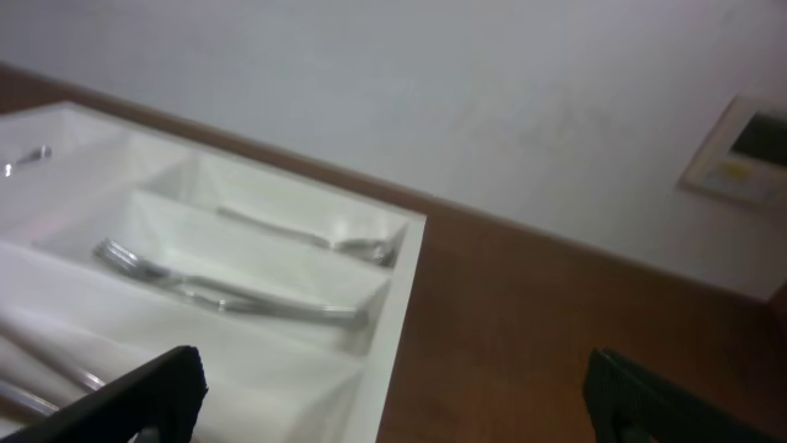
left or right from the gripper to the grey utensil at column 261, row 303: Left
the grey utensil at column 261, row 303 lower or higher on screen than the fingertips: Higher
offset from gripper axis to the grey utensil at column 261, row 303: Left: 109 mm and down: 131 mm
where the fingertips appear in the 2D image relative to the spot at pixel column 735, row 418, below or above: Above
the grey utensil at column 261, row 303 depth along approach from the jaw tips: 202 mm
